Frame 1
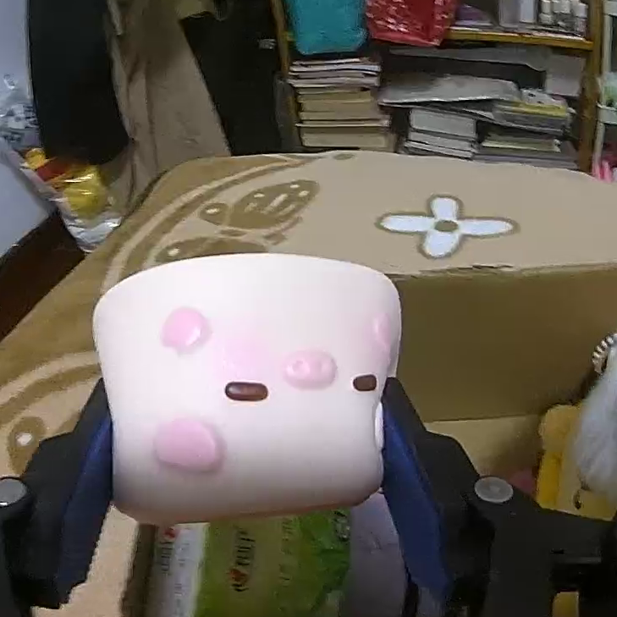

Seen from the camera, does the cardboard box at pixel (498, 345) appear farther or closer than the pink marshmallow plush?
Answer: farther
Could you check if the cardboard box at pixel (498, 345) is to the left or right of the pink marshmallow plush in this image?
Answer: right
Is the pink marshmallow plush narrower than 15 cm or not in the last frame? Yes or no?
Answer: yes
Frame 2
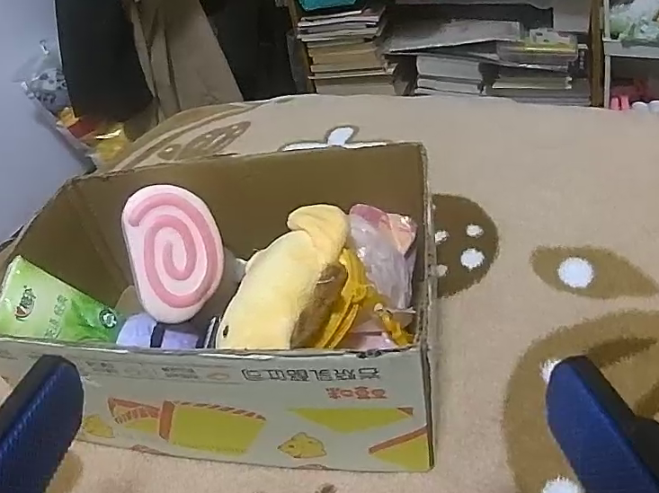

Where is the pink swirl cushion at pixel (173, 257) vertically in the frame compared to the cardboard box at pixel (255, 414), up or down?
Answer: up
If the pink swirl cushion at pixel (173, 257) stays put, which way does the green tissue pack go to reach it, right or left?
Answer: right
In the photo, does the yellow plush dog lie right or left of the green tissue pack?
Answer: right
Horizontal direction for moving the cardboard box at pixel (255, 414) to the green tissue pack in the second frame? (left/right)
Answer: left
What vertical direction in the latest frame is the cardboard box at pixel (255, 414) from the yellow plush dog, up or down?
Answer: down
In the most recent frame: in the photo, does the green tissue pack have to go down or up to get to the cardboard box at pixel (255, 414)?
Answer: down
